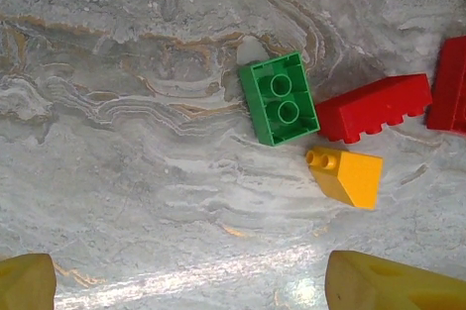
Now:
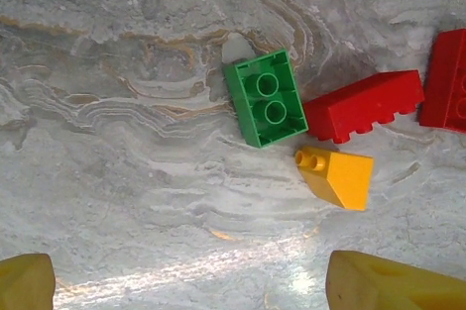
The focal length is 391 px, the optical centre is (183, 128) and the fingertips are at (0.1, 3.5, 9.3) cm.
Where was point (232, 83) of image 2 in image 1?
[247, 84]
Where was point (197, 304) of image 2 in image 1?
[209, 299]
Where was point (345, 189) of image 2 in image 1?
[355, 188]
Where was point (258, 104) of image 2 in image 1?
[271, 104]
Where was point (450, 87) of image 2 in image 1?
[457, 91]
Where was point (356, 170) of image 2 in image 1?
[366, 170]
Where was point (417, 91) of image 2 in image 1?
[426, 94]
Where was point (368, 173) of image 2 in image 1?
[377, 173]
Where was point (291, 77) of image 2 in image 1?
[303, 79]
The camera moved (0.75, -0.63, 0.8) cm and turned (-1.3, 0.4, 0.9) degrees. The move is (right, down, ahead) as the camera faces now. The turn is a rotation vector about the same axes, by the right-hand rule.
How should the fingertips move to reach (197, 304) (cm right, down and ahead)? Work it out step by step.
Match in image 1: (209, 299)
Lens distortion: small
Corrected for the turn = (209, 299) rotated by (1.3, -0.4, -0.9) degrees = (209, 288)
Shift in y = 288 − 304 = -16 px
Pixels from centre = 288 − 128 = 160 px
Depth = (focal length × move down − pixels from centre × move ahead) / shift = (391 × (-0.63) − 160 × 0.8) / (-16) = (-246.33 − 128) / (-16) = -374.33 / (-16) = 23.4 cm
Right of the camera ≈ 0.9 cm
Down from the camera ≈ 10.7 cm
From the fingertips = (right, down, depth) − fingertips = (0.9, 10.7, 23.4) − (0.1, 3.5, 9.3) = (0.8, 7.2, 14.1) cm
If I closed now, would that point be between the fingertips? no
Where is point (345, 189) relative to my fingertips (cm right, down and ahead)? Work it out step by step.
Match in image 1: (355, 188)
Lens distortion: small
Corrected for the turn = (355, 188) rotated by (1.3, -0.4, -0.9) degrees = (352, 176)
Shift in y = 176 − 189 = -13 px
Pixels from centre = 176 − 128 = 48 px
Depth = (focal length × move down − pixels from centre × move ahead) / shift = (391 × (-0.63) − 48 × 0.8) / (-13) = (-246.33 − 38.4) / (-13) = -284.73 / (-13) = 21.9 cm
Right of the camera = (x − centre x) × depth / focal length = (345 − 183) × 21.9 / 391 = 9.1 cm
Down from the camera = (y − centre y) × depth / focal length = (189 − 128) × 21.9 / 391 = 3.4 cm
From the fingertips = (right, down, depth) − fingertips = (9.1, 3.4, 21.9) − (0.1, 3.5, 9.3) = (9.0, -0.1, 12.6) cm
If I closed now, would that point be between the fingertips? no
